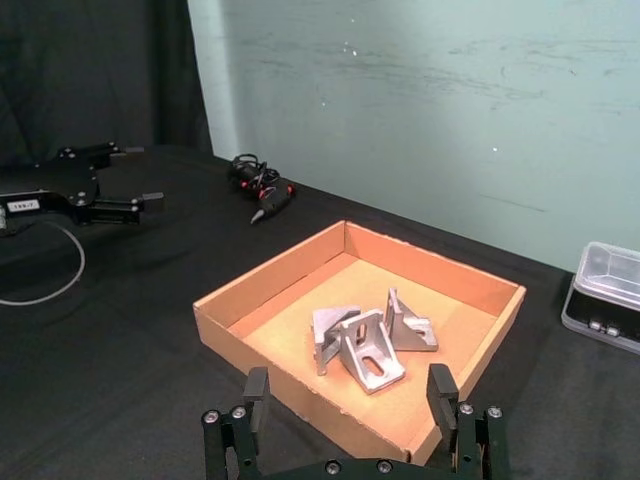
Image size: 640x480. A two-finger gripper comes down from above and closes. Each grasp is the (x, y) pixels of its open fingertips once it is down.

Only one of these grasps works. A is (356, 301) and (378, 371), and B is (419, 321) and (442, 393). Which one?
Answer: A

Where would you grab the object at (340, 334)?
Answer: [[359, 302], [376, 371]]

